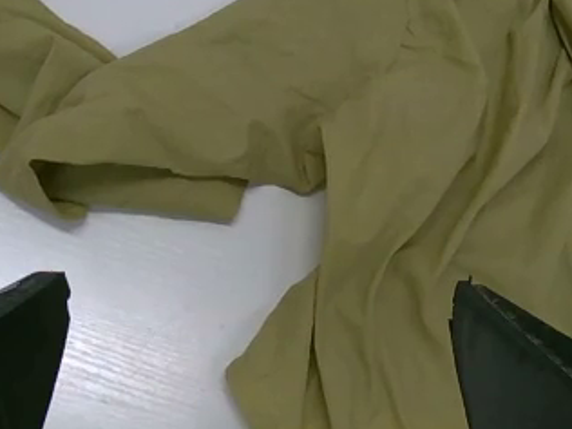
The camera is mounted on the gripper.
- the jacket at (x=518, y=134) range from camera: 44.0 centimeters.
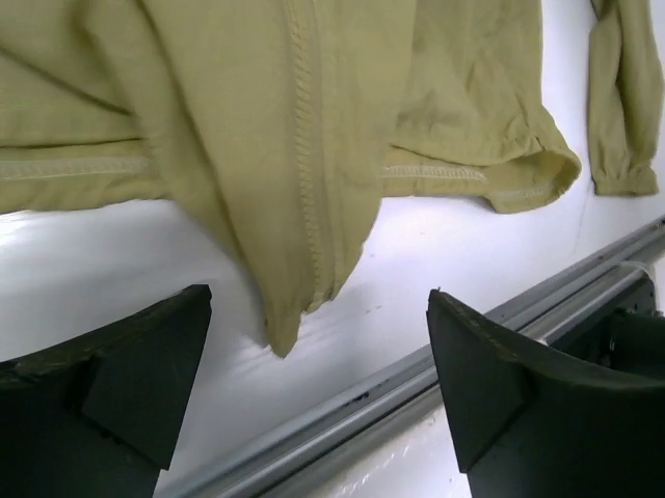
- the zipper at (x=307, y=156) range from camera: 14.7 centimeters.
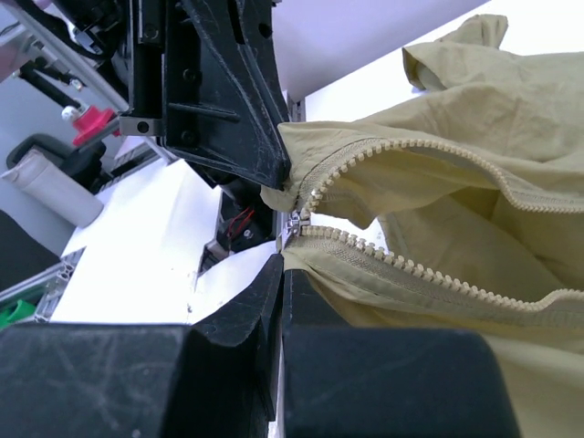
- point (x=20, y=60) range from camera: 80.5 centimeters.
